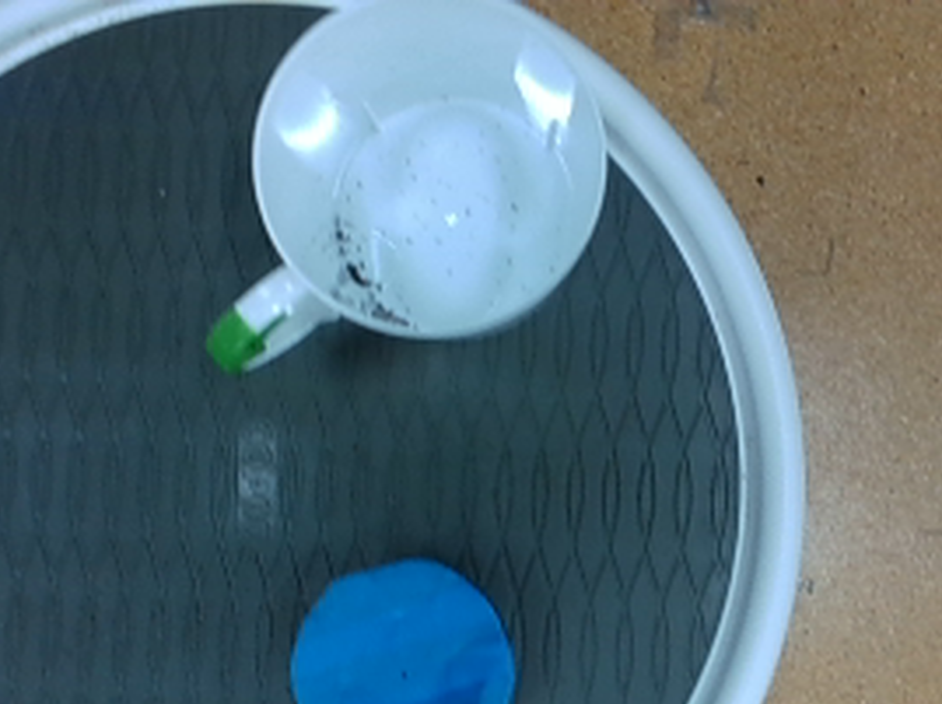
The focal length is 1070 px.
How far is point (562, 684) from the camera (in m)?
0.299
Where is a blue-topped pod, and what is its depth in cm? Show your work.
Pixel: (404, 663)
Edge pixels: (297, 697), (507, 641)
Size in pixels = sqrt((507 - 297)**2 + (697 - 641)**2) = 217 px
True size ~ 5.2 cm
Distance = focal length * true size / size in pixels = 1070 * 5.2 / 217 = 25.6 cm
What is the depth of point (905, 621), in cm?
46.9
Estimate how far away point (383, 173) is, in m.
0.288
